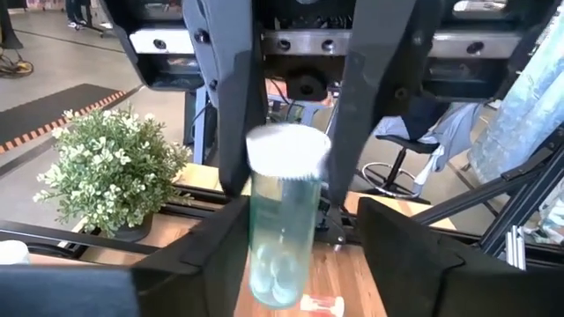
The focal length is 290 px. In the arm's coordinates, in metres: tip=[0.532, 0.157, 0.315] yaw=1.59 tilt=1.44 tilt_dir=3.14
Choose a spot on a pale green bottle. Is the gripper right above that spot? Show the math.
Pale green bottle: at (282, 219)
Where the gripper would land: (310, 210)
Offset right in the image ≈ -0.010 m
Offset up in the image ≈ -0.008 m
Image right, in the arm's axes = (cos(yaw), sin(yaw)) = (cos(1.59), sin(1.59)) = (-0.019, 1.000)
Image up, in the arm's axes = (-sin(yaw), cos(yaw)) = (-1.000, -0.019)
Move = offset right × image right + offset up × image up = -0.010 × (-0.019, 1.000) + (-0.008) × (-1.000, -0.019) = (0.008, -0.010) m
Target = tip + move = (0.532, 0.157) + (0.008, -0.010) = (0.540, 0.147) m
Length of the move = √(0.008² + (-0.010)²) = 0.013 m
Lined up (within 0.02 m)? 0.013 < 0.02, so yes
